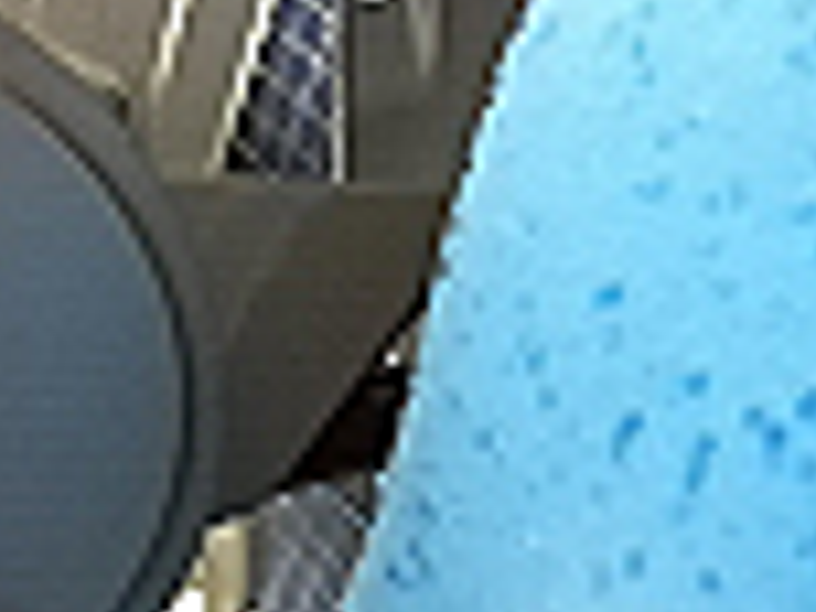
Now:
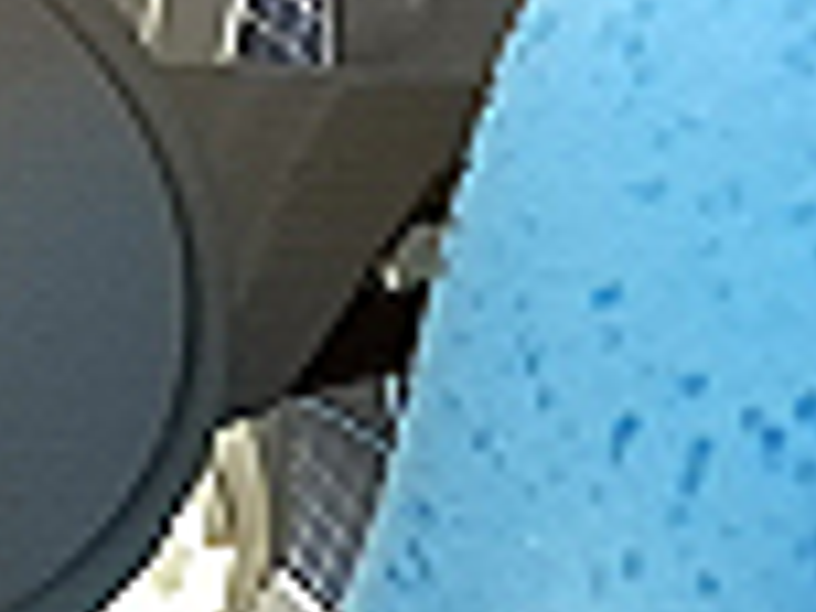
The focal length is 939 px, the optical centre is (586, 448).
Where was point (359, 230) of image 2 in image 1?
[355, 327]
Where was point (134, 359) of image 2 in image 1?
[127, 471]
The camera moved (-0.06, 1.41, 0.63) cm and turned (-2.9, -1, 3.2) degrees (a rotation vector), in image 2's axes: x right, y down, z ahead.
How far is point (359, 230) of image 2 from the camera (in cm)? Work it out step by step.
In image 1: (355, 327)
Lens distortion: small
Corrected for the turn = (355, 327) rotated by (2.9, 1, -3.2) degrees = (363, 292)
Shift in y = 292 − 230 = 62 px
Pixels from centre = 292 − 448 = -156 px
Depth = (focal length × move down − pixels from centre × move ahead) ÷ shift = (939 × 1.41 − (-156) × 0.63) ÷ 62 = (1323.99 − (-98.28)) ÷ 62 = 1422.27 ÷ 62 = 22.9 cm
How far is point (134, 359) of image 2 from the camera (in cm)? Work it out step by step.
In image 1: (127, 471)
Lens distortion: small
Corrected for the turn = (127, 471) rotated by (2.9, 1, -3.2) degrees = (148, 448)
Shift in y = 448 − 359 = 89 px
Pixels from centre = 448 − 448 = 0 px
Depth = (focal length × move down − pixels from centre × move ahead) ÷ shift = (939 × 1.41 − 0 × 0.63) ÷ 89 = (1323.99 − 0) ÷ 89 = 1323.99 ÷ 89 = 14.9 cm
